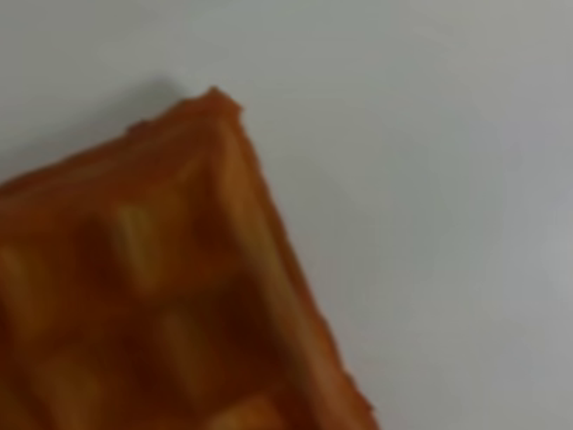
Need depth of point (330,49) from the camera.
Estimated at 185 millimeters.
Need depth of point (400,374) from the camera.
Estimated at 191 millimeters.
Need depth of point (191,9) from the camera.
Estimated at 180 millimeters.
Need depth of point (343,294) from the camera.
Estimated at 188 millimeters.
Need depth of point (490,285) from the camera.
Estimated at 193 millimeters.
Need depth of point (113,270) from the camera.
Estimated at 155 millimeters.
